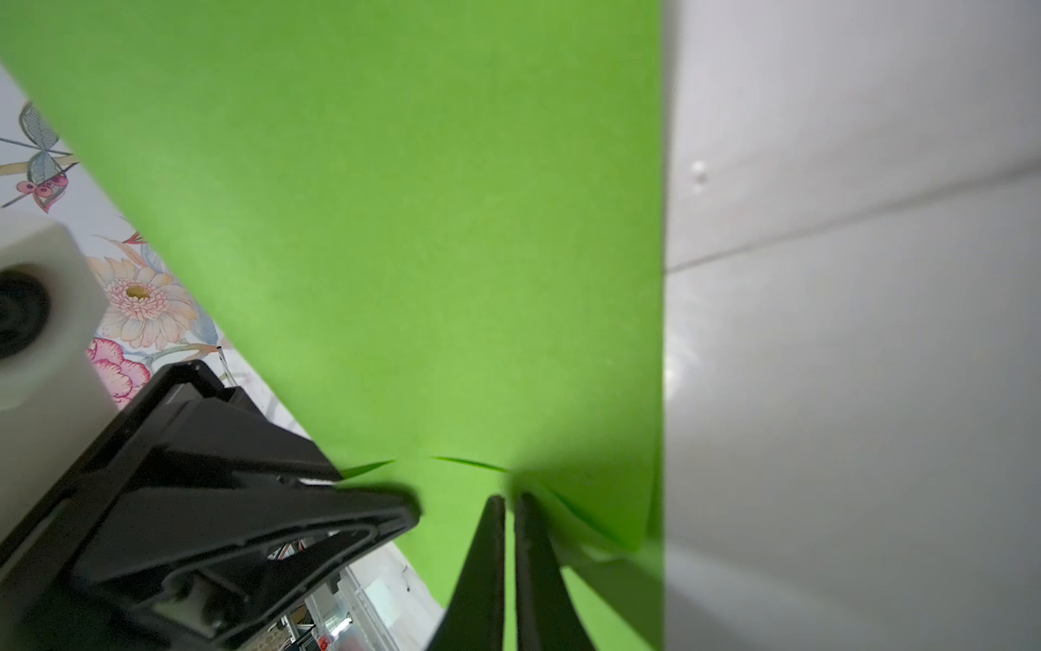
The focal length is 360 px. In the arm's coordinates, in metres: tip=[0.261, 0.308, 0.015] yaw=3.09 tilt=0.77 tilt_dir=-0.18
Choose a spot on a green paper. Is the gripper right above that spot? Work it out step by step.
Green paper: at (385, 172)
Going straight down, the gripper lands at: (512, 506)
Offset right in the image ≈ -0.009 m
Offset up in the image ≈ 0.080 m
Image right, in the arm's axes = (cos(yaw), sin(yaw)) = (cos(3.09), sin(3.09)) = (-0.999, 0.052)
Image up, in the arm's axes = (-sin(yaw), cos(yaw)) = (-0.052, -0.999)
Move = offset right · image right + offset up · image up = -0.009 · (-0.999, 0.052) + 0.080 · (-0.052, -0.999) = (0.005, -0.080) m
New position = tip + move = (0.261, 0.308) + (0.005, -0.080) = (0.266, 0.228) m
Distance to move = √(0.005² + (-0.080)²) = 0.080 m
Lined up (within 0.02 m)? 0.080 ≥ 0.02, so no
